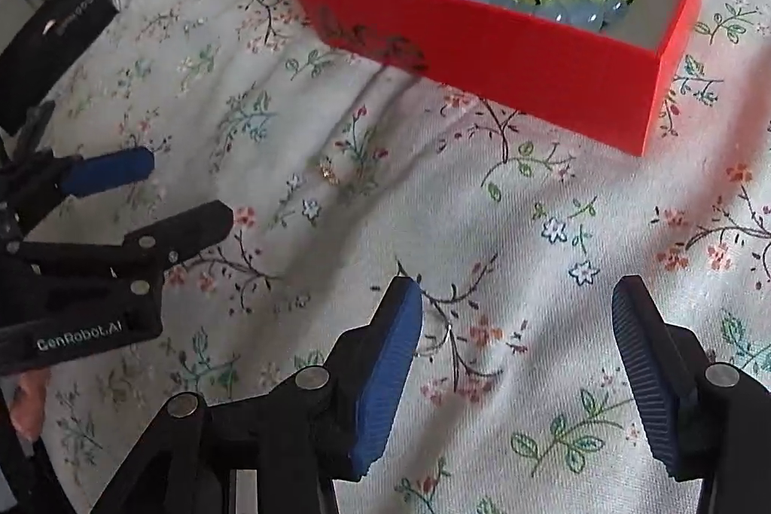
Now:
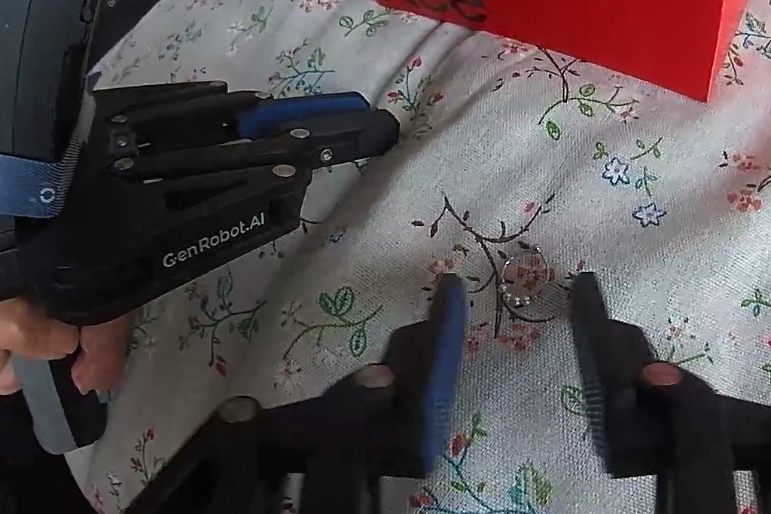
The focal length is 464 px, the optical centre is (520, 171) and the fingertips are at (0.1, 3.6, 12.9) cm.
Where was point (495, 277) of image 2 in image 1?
[450, 335]
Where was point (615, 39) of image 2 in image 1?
[552, 100]
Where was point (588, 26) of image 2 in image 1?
[526, 86]
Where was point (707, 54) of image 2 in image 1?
[642, 118]
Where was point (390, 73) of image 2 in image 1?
[336, 121]
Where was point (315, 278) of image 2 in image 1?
[286, 341]
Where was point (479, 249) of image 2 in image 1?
[434, 310]
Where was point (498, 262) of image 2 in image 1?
[452, 321]
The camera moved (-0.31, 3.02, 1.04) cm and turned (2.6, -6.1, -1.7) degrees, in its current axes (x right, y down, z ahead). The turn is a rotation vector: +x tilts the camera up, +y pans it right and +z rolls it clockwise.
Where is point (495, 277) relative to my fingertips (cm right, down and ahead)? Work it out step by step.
In image 1: (450, 335)
Lens distortion: too large to triangulate
Depth ≈ 13.9 cm
Right of the camera = (x - centre x) × depth / focal length = (495 - 520) × 13.9 / 464 = -0.7 cm
Down from the camera = (y - centre y) × depth / focal length = (277 - 171) × 13.9 / 464 = 3.2 cm
Offset = (right, down, depth) - fingertips = (-0.7, 3.2, 13.9) - (0.1, 3.6, 12.9) = (-0.8, -0.4, 1.0) cm
If I closed now, would that point be between the fingertips? maybe
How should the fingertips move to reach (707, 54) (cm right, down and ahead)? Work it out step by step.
In image 1: (642, 118)
Lens distortion: too large to triangulate
Depth ≈ 14.4 cm
Right of the camera ≈ 6.3 cm
Down from the camera ≈ -3.9 cm
Offset = (right, down, depth) - fingertips = (6.3, -3.9, 14.4) - (0.1, 3.6, 12.9) = (6.2, -7.5, 1.5) cm
If I closed now, would that point be between the fingertips? no
